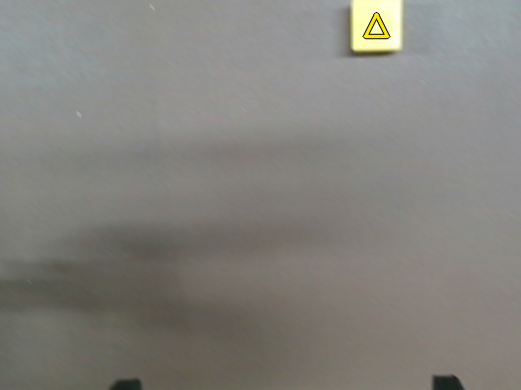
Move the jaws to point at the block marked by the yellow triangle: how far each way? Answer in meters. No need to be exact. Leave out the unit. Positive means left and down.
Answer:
(-0.07, -0.20)
